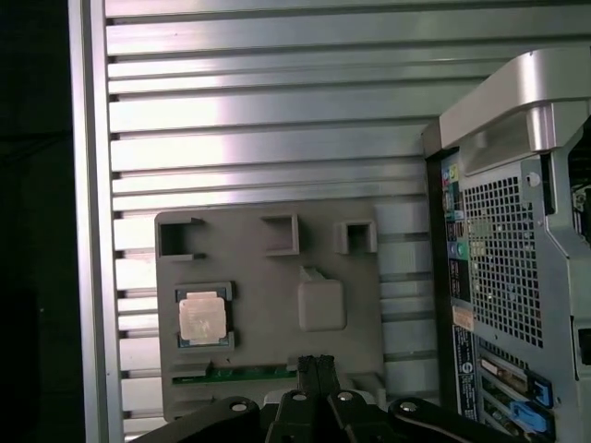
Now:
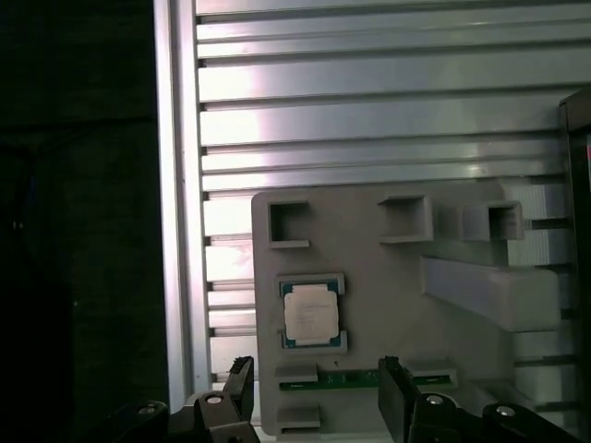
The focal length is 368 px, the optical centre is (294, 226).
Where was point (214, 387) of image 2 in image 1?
[123, 383]
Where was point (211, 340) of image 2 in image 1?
[121, 341]
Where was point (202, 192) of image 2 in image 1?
[113, 212]
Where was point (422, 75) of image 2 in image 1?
[305, 108]
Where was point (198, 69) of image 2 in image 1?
[109, 103]
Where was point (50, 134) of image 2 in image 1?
[15, 144]
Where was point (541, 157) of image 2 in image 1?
[409, 179]
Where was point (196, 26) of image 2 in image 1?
[107, 65]
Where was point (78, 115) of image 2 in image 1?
[43, 126]
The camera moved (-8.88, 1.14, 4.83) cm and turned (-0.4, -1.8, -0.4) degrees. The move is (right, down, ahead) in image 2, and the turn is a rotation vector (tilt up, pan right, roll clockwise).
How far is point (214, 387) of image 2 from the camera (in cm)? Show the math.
In image 1: (123, 383)
Lens distortion: small
Corrected for the turn = (123, 383) rotated by (0.4, 1.8, 0.4) degrees = (136, 377)
Parallax in x = 136 - 214 = -78 px
Pixels from centre = 136 - 294 = -158 px
Depth = (focal length * move right - pixels from centre * move ahead) / parallax = (368 * (-8.88) - (-158) * 4.83) / (-78) = (-3267.84 - (-763.14)) / (-78) = -2504.7 / (-78) = 32.1 cm
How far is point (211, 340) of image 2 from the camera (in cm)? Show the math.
In image 1: (121, 341)
Lens distortion: small
Corrected for the turn = (121, 341) rotated by (0.4, 1.8, 0.4) degrees = (134, 335)
Parallax in x = 134 - 211 = -77 px
Pixels from centre = 134 - 294 = -160 px
Depth = (focal length * move right - pixels from centre * move ahead) / parallax = (368 * (-8.88) - (-160) * 4.83) / (-77) = (-3267.84 - (-772.8)) / (-77) = -2495.04 / (-77) = 32.4 cm
